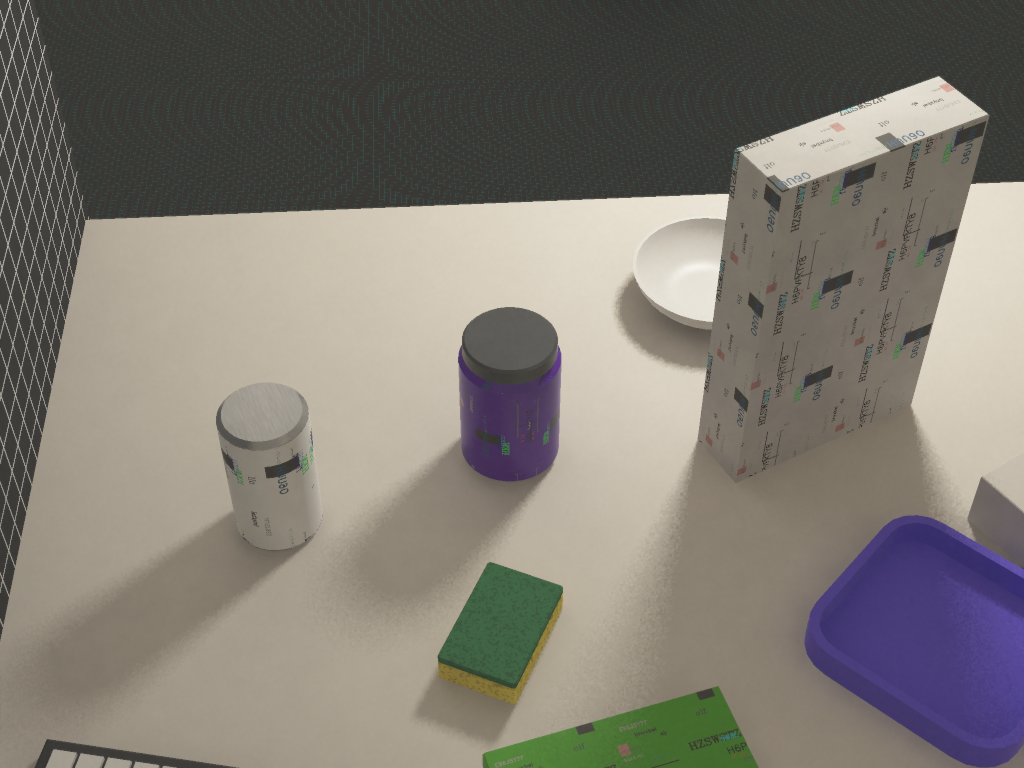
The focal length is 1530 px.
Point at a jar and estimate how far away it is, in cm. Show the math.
Location: (509, 393)
Edges: (510, 307), (510, 480)
Span in the image = 480 - 307 = 173 px
Physical span ~ 13.7 cm
Depth = focal length * physical span / span in the image = 1530 * 13.7 / 173 = 121.2 cm
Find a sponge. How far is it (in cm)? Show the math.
Location: (500, 632)
Edges: (472, 689), (528, 574)
Span in the image = sqrt((528 - 472)**2 + (689 - 574)**2) = 128 px
Physical span ~ 9.5 cm
Depth = focal length * physical span / span in the image = 1530 * 9.5 / 128 = 113.6 cm
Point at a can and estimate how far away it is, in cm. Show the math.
Location: (270, 465)
Edges: (226, 473), (315, 460)
Span in the image = sqrt((315 - 226)**2 + (473 - 460)**2) = 90 px
Physical span ~ 6.4 cm
Depth = focal length * physical span / span in the image = 1530 * 6.4 / 90 = 108.8 cm
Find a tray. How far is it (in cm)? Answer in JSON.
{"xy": [930, 638], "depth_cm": 109.9}
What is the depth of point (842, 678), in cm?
106.9
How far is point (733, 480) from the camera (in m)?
1.205
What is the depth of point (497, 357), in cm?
112.7
